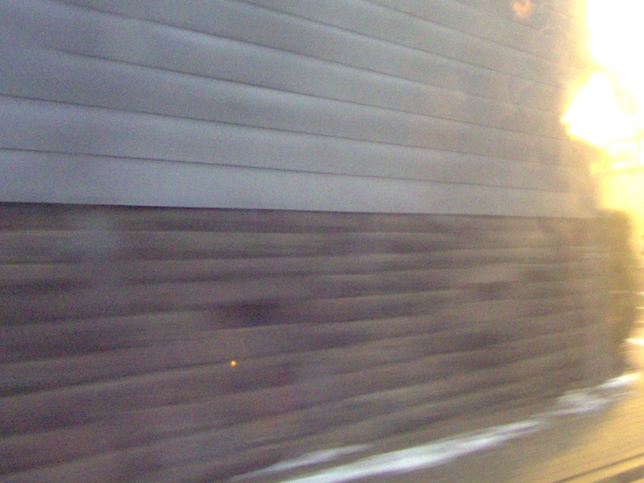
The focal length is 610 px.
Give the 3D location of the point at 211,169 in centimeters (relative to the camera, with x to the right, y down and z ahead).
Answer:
(-71, -45, 407)

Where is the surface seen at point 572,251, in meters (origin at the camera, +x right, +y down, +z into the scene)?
(2.78, 0.11, 6.47)

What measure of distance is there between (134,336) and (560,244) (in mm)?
4577

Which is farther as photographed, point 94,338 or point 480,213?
point 480,213

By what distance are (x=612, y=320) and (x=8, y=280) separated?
6.83 meters

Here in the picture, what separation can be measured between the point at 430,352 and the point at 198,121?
2640mm

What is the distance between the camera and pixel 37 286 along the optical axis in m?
3.48

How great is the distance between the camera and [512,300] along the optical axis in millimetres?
5872

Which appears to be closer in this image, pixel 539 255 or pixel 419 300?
pixel 419 300

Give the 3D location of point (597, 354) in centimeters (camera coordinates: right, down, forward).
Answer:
(321, 126, 676)

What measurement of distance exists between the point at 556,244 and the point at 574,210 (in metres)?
0.47

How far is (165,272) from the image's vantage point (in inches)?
153

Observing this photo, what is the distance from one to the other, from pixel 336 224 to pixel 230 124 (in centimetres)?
107

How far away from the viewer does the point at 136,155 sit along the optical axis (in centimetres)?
381

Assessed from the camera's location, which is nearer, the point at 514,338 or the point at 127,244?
the point at 127,244

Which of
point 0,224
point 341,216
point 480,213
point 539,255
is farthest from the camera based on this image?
point 539,255

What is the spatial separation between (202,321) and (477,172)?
2940 millimetres

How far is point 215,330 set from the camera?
4062mm

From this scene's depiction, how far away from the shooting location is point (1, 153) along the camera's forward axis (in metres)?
3.38

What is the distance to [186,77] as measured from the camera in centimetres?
399

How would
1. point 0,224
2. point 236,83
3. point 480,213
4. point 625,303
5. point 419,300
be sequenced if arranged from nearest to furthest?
point 0,224, point 236,83, point 419,300, point 480,213, point 625,303

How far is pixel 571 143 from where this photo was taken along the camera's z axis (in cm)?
651

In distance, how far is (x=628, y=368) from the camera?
724cm
